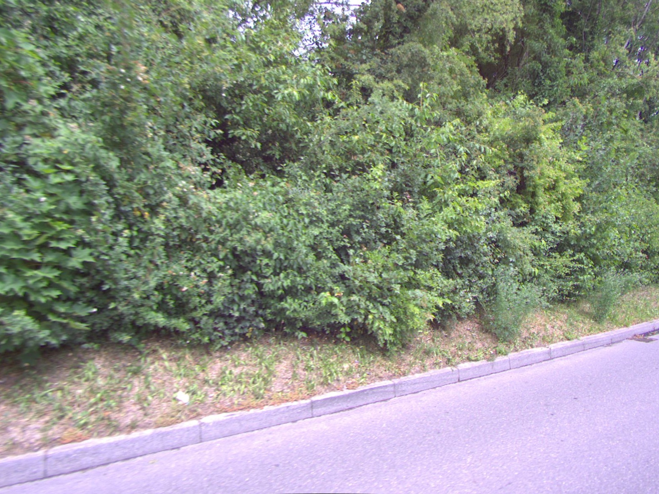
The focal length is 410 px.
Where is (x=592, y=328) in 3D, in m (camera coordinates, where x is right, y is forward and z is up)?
(4.55, 7.02, -1.36)

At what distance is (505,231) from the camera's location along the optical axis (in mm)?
6178

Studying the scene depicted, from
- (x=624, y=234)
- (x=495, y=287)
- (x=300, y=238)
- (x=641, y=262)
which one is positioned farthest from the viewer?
(x=641, y=262)

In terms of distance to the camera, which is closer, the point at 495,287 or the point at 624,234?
the point at 495,287

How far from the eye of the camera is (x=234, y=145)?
521 cm

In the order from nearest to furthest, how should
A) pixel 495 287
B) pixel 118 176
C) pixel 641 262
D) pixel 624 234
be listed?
pixel 118 176
pixel 495 287
pixel 624 234
pixel 641 262

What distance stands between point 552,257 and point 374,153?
4.23 m

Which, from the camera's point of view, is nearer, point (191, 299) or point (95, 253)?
point (95, 253)

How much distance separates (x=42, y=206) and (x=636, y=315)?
10.1 m

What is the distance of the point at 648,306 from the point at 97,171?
10.6m

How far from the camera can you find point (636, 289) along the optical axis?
1016 cm

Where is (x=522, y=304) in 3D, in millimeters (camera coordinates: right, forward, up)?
(2699, 5669, -769)

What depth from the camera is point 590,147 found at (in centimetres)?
736

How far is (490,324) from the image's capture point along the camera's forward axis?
230 inches

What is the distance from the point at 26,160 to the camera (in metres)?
3.06

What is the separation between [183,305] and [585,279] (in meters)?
7.39

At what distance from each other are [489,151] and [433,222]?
10.1 feet

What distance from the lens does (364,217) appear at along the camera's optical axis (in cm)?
484

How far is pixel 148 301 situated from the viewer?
11.8ft

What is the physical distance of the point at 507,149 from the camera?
22.2 feet

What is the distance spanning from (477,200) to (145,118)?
4.31m

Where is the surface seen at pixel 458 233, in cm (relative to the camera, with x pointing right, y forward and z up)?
(175, 551, 17)
